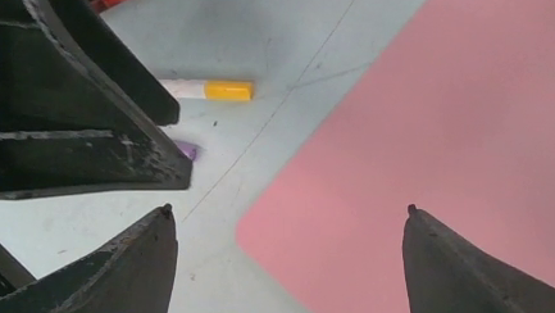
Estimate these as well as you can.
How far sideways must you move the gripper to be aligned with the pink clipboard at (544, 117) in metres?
right 0.158 m
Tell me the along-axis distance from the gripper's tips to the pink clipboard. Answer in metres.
0.153 m
